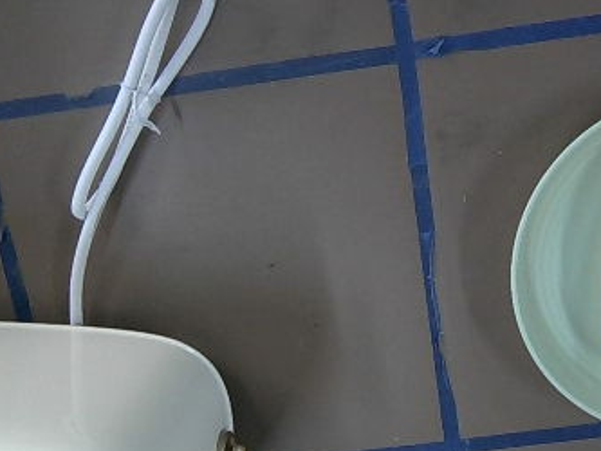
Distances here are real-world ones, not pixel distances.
The Euclidean distance from pixel (591, 22) to pixel (150, 204) measures twenty-seven centimetres.
Pixel (134, 188) has a depth from the camera of forty-nine centimetres.
Looking through the camera, pixel (147, 190) is about forty-nine centimetres away.
